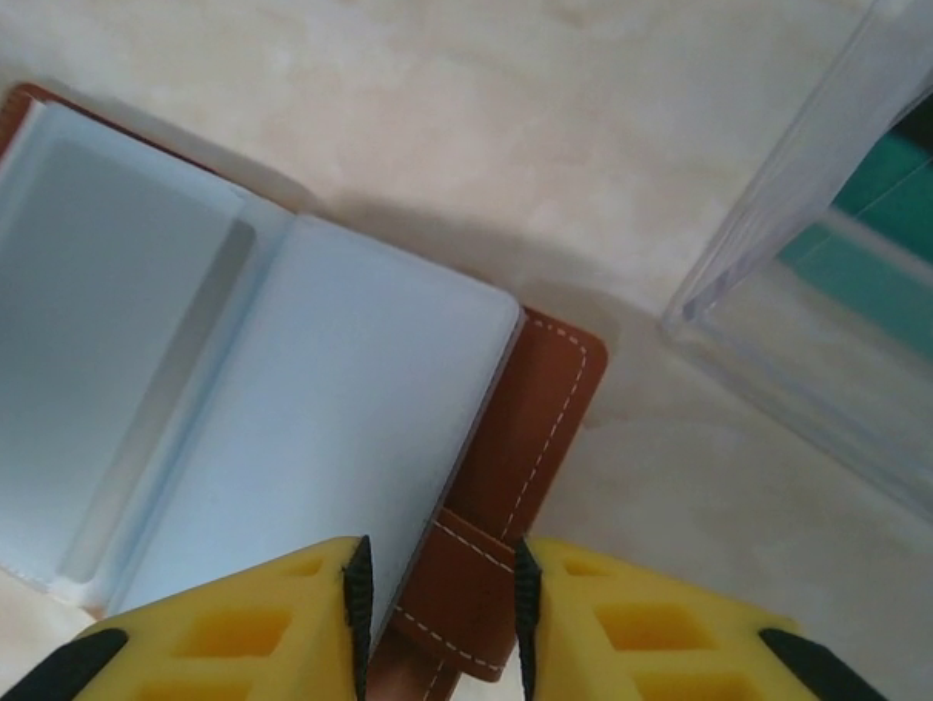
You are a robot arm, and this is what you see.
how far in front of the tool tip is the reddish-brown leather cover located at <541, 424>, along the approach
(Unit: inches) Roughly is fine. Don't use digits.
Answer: One inch.
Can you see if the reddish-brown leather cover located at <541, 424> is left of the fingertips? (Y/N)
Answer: N.
